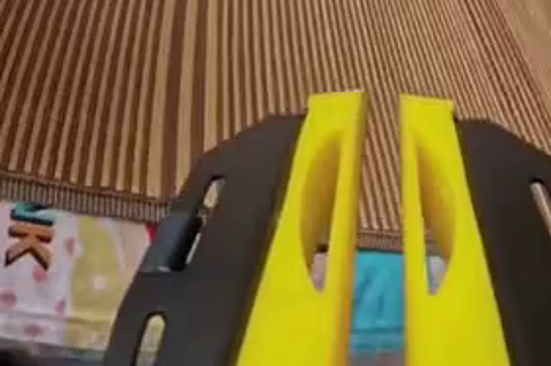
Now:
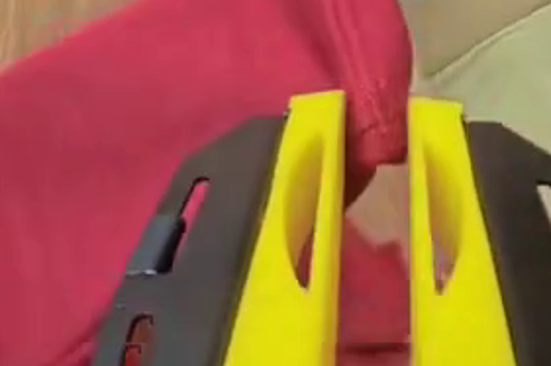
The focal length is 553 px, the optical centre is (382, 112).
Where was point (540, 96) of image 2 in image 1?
out of view
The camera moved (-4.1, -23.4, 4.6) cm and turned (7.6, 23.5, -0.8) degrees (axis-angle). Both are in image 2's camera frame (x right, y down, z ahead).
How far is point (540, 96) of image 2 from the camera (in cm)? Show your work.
In image 1: out of view, so can't triangulate
Depth by eye ≈ 242.3 cm
